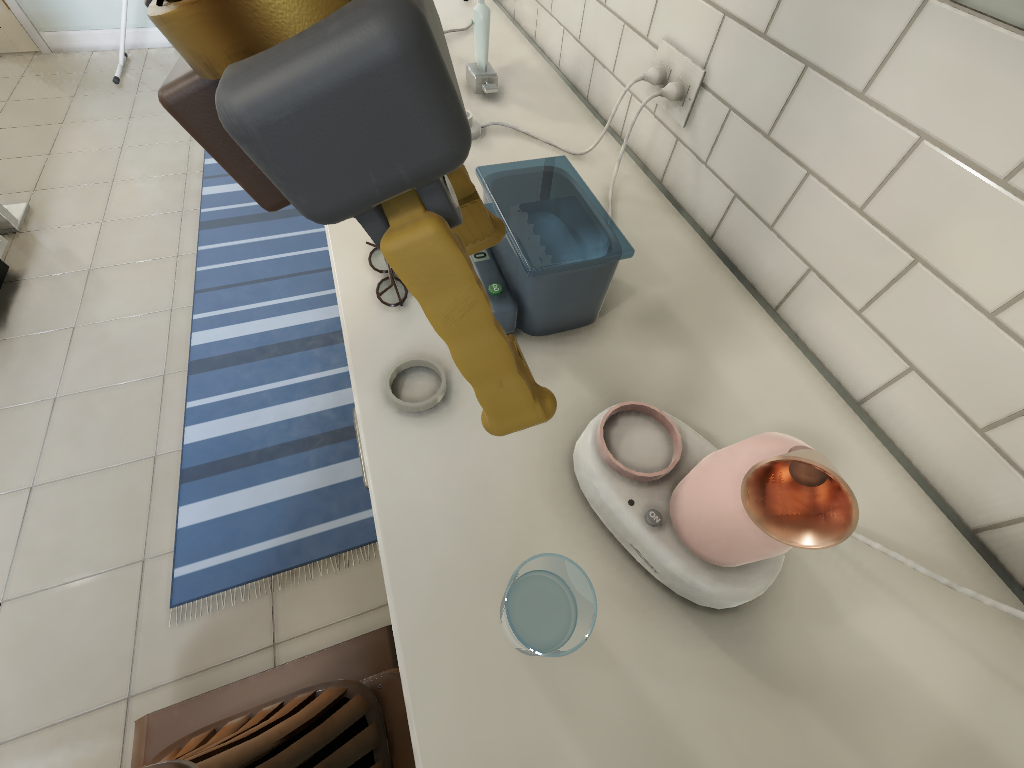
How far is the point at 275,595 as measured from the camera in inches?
41.57

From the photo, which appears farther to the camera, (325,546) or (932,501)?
(325,546)

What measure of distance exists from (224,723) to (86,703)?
1.538 feet

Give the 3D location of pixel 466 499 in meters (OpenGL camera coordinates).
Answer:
(-0.043, -0.109, -0.393)

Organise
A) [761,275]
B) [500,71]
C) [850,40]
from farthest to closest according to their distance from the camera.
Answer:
[500,71] → [761,275] → [850,40]

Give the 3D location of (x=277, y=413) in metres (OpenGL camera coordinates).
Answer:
(-0.745, -0.094, -1.324)

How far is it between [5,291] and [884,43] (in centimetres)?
248.4

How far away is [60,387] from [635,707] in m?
1.860

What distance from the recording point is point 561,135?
77.3 centimetres

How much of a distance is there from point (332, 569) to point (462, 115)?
4.041ft

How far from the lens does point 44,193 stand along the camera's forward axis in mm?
1842

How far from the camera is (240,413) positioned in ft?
4.319

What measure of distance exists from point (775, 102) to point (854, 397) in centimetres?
35.4

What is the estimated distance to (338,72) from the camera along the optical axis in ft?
0.260

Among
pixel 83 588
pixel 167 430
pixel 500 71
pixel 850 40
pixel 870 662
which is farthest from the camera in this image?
pixel 167 430

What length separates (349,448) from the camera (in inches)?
50.20

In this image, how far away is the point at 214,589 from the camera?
1049mm

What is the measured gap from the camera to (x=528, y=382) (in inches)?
6.13

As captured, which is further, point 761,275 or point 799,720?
point 761,275

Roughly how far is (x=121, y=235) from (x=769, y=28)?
2296 mm

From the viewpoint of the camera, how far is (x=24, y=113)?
2177 mm

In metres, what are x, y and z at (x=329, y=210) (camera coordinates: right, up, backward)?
(-0.044, 0.042, -0.101)
